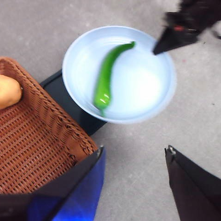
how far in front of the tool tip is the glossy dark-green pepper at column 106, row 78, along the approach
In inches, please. 8.5 in.
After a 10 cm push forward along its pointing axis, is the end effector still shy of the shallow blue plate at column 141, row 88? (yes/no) Yes.
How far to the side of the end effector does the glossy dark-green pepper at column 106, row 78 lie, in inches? 1.8 in to the left.
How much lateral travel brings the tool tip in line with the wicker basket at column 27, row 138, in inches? 8.1 in to the left.
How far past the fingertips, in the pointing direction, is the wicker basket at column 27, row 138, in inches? 9.4 in.
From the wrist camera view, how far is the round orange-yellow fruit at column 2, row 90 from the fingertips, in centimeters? 35.3 cm.
